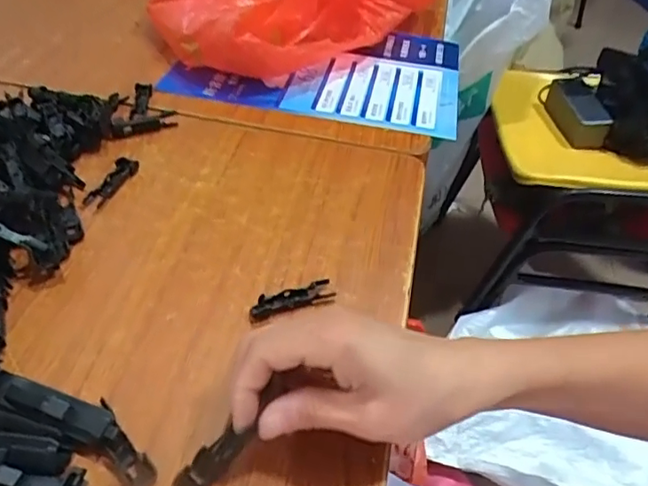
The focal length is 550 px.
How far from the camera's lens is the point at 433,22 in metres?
0.723

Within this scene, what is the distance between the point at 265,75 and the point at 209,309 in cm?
28.4

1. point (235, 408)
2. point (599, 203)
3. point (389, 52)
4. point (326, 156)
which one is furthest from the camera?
point (599, 203)

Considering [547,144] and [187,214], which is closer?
[187,214]

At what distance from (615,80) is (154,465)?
37.44 inches

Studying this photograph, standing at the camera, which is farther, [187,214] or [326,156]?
[326,156]

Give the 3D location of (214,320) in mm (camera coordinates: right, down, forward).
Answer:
(-67, 48, 341)

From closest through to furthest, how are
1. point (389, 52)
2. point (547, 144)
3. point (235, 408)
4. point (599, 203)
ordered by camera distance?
point (235, 408) < point (389, 52) < point (599, 203) < point (547, 144)

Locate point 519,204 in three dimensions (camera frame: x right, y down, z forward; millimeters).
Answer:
(292, -58, 826)

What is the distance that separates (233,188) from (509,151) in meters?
0.586

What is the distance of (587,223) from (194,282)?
65.9cm

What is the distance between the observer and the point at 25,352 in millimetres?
317

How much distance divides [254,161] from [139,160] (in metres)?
0.092

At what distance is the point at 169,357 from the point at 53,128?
240 mm

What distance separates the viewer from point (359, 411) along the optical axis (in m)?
0.251

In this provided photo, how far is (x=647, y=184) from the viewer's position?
2.624 ft

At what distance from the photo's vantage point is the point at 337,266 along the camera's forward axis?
377mm

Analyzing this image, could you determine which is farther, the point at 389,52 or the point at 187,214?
the point at 389,52

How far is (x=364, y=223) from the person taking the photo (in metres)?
0.411

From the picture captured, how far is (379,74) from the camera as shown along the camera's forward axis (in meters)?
0.593

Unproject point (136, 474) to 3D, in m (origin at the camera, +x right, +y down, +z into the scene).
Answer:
(-0.092, 0.114, 0.272)

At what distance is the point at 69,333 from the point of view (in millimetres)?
326

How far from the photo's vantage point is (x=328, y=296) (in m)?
0.355
